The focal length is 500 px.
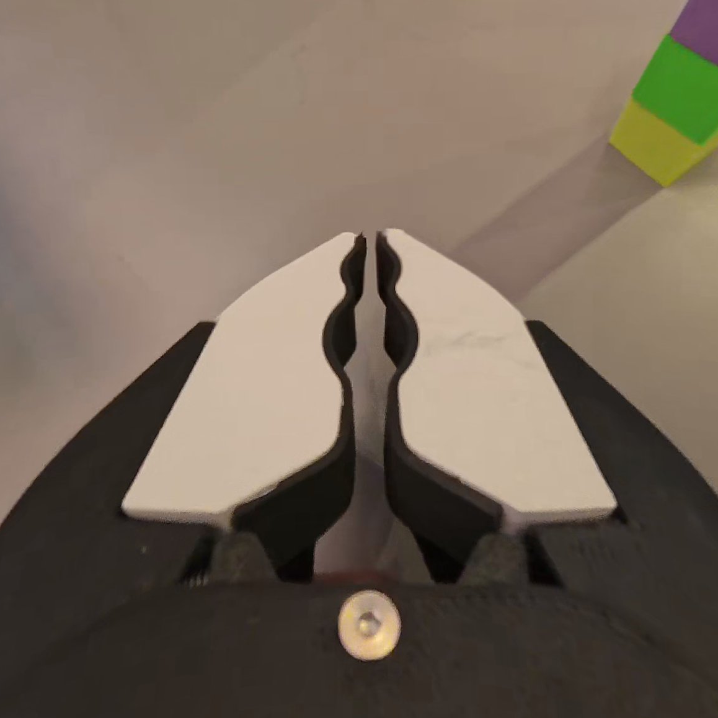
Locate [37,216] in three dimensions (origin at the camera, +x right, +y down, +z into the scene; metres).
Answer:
(-0.124, -0.057, 0.191)

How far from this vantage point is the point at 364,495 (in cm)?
15.5

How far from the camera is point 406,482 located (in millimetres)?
74

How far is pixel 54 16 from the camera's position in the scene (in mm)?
211

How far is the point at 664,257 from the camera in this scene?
15.2 centimetres

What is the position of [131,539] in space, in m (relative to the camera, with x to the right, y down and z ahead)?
(-0.027, 0.020, 0.065)

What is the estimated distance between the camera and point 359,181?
17.3 cm

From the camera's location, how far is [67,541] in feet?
0.21

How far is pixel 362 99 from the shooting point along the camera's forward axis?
0.18m

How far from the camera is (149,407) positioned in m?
0.08

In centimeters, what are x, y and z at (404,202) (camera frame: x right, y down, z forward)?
(1.7, -5.7, 16.9)

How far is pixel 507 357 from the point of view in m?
0.09
